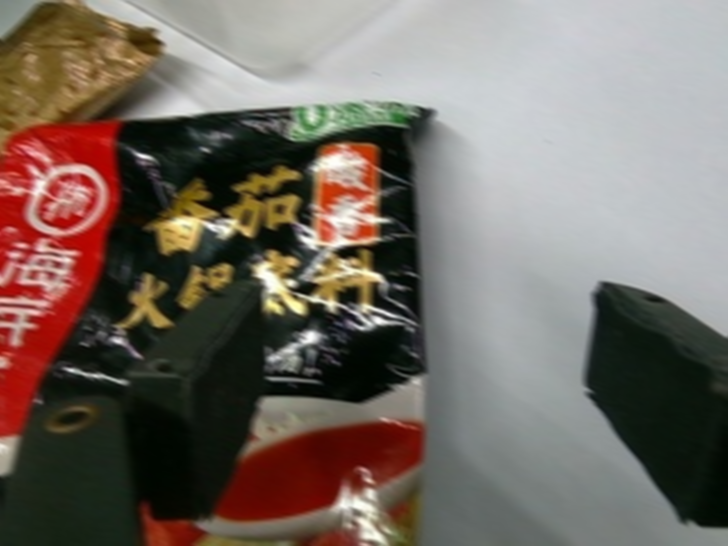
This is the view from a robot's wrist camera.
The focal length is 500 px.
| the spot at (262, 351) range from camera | 9.0 cm |
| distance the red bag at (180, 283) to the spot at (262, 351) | 6.0 cm |
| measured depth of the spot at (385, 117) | 14.9 cm |
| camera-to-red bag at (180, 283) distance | 13.9 cm |
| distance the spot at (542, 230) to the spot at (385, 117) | 6.1 cm |
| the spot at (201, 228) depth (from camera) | 14.2 cm |
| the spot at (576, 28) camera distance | 20.7 cm |
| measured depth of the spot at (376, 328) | 12.0 cm |
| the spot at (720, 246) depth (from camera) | 14.0 cm |
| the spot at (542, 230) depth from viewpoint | 15.5 cm |
